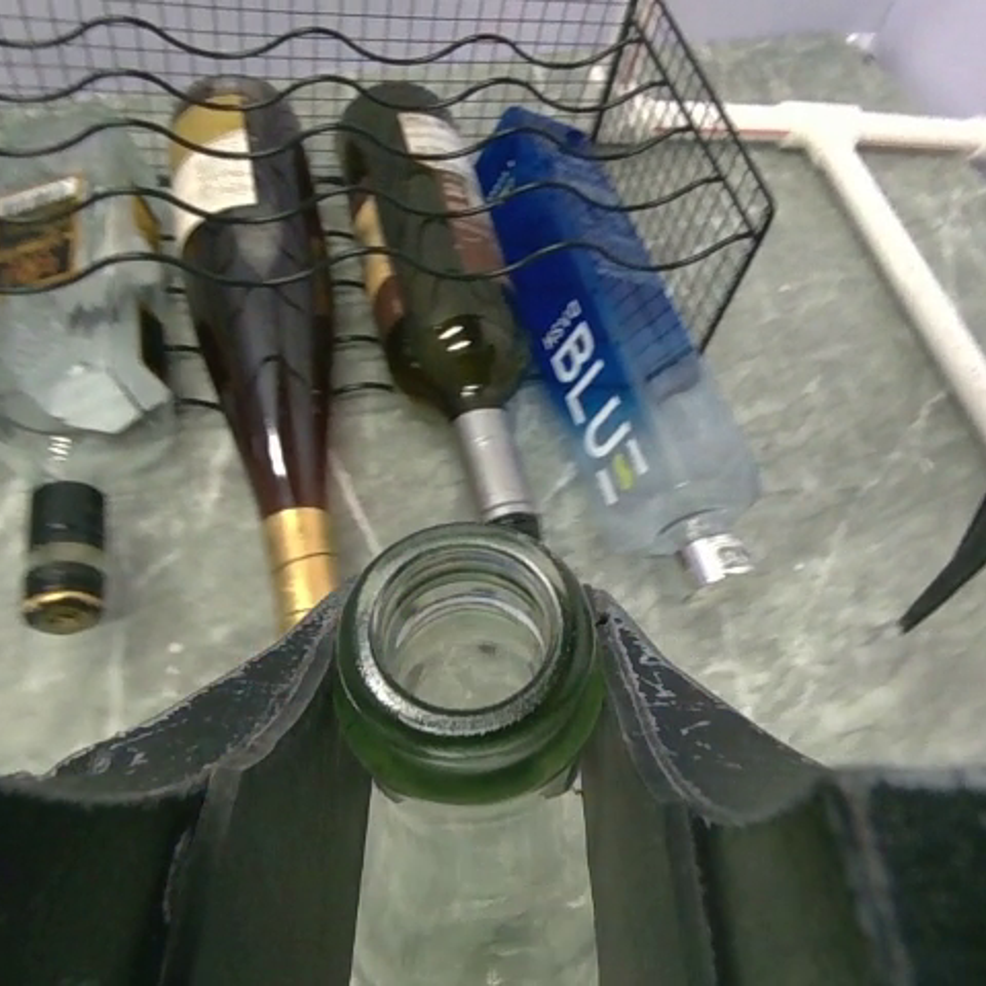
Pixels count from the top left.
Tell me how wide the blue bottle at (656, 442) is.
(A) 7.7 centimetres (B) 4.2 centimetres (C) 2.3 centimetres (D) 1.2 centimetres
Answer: (A) 7.7 centimetres
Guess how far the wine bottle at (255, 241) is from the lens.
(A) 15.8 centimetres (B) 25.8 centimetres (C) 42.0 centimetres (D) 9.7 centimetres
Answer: (C) 42.0 centimetres
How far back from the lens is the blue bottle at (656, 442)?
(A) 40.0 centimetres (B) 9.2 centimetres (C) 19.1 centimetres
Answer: (A) 40.0 centimetres
